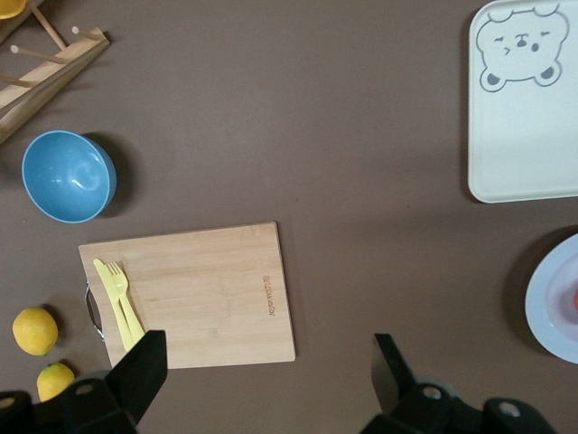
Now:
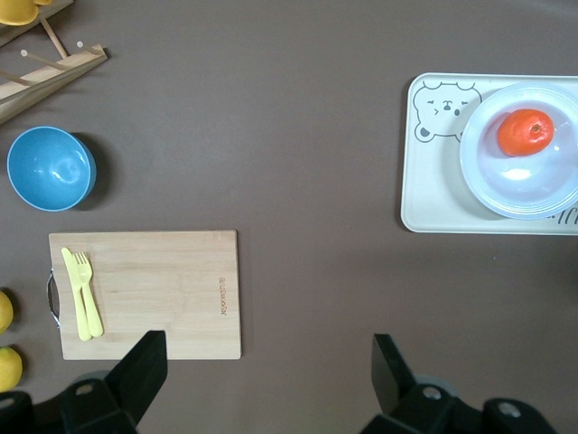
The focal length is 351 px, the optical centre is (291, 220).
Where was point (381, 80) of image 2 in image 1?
[433, 21]
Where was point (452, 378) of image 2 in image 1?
[542, 367]
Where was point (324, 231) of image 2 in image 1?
[377, 213]
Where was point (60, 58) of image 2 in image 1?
[58, 50]
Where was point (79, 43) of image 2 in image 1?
[75, 29]
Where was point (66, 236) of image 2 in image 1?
[96, 246]
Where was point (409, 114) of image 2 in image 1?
[472, 59]
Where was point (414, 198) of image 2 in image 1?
[483, 163]
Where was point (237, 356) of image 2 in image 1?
[292, 358]
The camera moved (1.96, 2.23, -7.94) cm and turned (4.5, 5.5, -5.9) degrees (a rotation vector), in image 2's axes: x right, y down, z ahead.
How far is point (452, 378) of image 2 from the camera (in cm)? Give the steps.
In image 1: (542, 367)
Lens distortion: small
Corrected for the turn = (542, 367) rotated by (-4.5, -5.5, 5.9) degrees = (486, 414)
Parallax in y = 414 − 378 = 36 px
Pixels from centre = 414 − 220 = 194 px
Depth = (focal length × move down − pixels from centre × move ahead) ÷ parallax = (351 × 2.23 − 194 × (-7.94)) ÷ 36 = (782.73 − (-1540.36)) ÷ 36 = 2323.09 ÷ 36 = 64.5 cm
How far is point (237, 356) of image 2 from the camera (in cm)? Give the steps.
In image 1: (292, 358)
Lens distortion: small
Corrected for the turn = (292, 358) rotated by (-4.5, -5.5, 5.9) degrees = (241, 389)
Parallax in y = 389 − 356 = 33 px
Pixels from centre = 389 − 220 = 169 px
Depth = (focal length × move down − pixels from centre × move ahead) ÷ parallax = (351 × 2.23 − 169 × (-7.94)) ÷ 33 = (782.73 − (-1341.86)) ÷ 33 = 2124.59 ÷ 33 = 64.4 cm
